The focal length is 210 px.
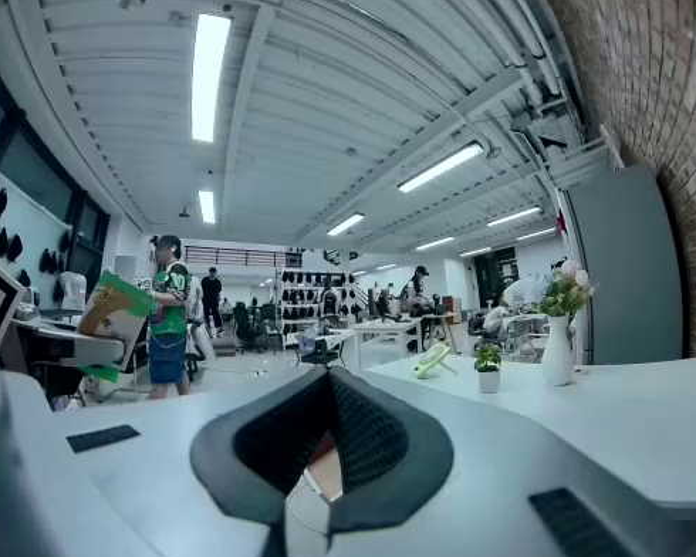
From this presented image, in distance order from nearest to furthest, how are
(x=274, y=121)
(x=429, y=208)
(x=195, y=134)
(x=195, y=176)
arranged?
(x=195, y=134) → (x=274, y=121) → (x=195, y=176) → (x=429, y=208)

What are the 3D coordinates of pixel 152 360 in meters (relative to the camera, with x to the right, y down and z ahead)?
(-1.420, 0.631, 1.185)

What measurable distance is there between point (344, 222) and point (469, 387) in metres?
3.750

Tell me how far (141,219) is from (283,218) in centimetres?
325.5

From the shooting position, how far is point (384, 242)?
4968mm

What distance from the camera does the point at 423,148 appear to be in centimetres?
220.8

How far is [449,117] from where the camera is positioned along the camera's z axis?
1.801 metres

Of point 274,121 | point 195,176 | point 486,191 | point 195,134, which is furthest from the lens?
point 486,191

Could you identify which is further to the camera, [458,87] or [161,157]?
[161,157]

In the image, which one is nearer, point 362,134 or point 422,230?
point 362,134

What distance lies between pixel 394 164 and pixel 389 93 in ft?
3.295

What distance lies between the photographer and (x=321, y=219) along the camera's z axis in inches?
171.45

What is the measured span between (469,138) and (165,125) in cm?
354.7

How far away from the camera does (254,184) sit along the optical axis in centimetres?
299.1

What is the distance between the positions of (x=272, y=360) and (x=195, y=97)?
3951mm

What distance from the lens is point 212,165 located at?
239.6 cm

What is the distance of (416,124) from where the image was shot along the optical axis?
202.8 cm

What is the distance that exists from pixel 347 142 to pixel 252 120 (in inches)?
44.28

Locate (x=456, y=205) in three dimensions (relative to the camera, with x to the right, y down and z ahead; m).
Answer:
(2.113, -1.382, 3.821)

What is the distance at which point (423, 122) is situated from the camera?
2.010m

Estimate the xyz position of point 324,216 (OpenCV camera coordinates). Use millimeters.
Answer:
(-468, -1256, 4235)

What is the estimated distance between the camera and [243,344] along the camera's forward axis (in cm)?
455.5

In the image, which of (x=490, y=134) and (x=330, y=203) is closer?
(x=490, y=134)
